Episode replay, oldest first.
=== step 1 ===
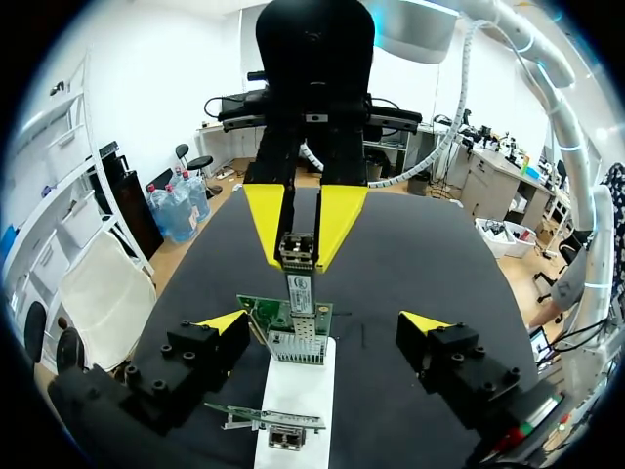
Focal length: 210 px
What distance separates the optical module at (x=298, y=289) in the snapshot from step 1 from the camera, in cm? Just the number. 10.7
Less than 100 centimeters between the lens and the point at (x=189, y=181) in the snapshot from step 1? Nope.
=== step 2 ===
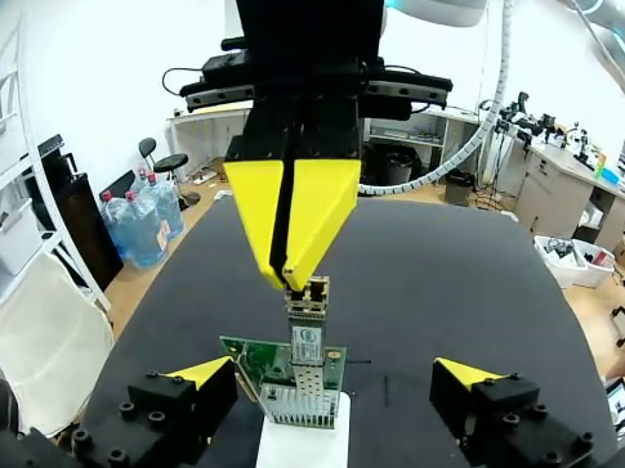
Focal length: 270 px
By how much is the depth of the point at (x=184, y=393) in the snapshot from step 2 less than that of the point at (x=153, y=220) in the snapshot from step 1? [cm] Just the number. 126.4
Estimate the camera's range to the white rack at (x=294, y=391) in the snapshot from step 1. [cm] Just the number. 18.8
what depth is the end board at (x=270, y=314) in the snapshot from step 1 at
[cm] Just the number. 14.2
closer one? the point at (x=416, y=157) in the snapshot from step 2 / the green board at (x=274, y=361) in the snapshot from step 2 green board at (x=274, y=361) in the snapshot from step 2
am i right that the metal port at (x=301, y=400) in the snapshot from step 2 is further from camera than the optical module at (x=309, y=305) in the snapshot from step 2 Yep.
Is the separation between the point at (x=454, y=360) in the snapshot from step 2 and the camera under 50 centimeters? Yep.
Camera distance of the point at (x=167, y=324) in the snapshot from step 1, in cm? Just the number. 23.9
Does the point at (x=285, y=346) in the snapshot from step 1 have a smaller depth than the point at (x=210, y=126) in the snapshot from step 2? Yep.
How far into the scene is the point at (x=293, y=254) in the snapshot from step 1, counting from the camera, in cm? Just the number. 9.0
